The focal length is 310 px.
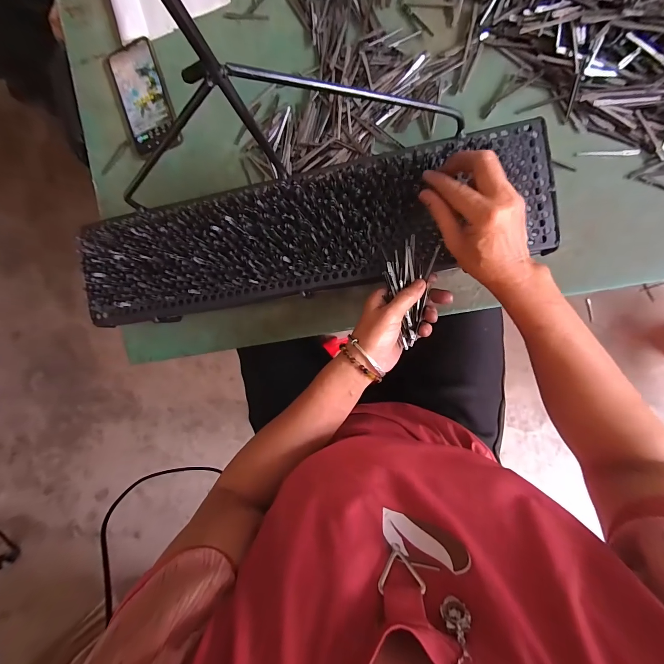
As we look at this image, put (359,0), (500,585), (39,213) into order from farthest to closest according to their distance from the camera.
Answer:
(39,213) > (359,0) > (500,585)

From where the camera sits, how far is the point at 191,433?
118.6cm

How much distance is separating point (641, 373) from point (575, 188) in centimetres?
91.3

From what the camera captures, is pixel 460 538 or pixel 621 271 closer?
pixel 460 538

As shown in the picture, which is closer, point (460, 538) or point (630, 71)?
point (460, 538)

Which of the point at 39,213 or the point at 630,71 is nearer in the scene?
the point at 630,71

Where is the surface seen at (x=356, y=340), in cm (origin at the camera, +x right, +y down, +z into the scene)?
(2.5, 0.9, 32.2)

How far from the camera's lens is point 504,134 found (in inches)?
13.58

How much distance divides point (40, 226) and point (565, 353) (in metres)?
1.60

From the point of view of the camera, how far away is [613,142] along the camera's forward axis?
381 millimetres

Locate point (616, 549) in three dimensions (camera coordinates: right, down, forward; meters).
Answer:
(0.215, 0.164, 0.232)

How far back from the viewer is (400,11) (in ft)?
1.35

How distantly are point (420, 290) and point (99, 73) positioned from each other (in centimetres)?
60.2

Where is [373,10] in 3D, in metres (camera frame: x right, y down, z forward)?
(0.056, -0.433, 0.414)

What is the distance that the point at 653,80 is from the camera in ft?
1.20

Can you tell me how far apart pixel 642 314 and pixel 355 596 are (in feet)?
3.93

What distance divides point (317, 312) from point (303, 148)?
233 mm

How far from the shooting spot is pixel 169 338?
1.612ft

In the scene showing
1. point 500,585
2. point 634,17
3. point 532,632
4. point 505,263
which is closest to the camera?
point 532,632

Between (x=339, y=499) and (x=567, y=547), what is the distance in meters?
0.16

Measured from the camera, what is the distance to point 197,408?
3.879 ft

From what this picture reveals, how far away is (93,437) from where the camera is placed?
127.9 cm

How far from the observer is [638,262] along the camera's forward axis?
38.3cm
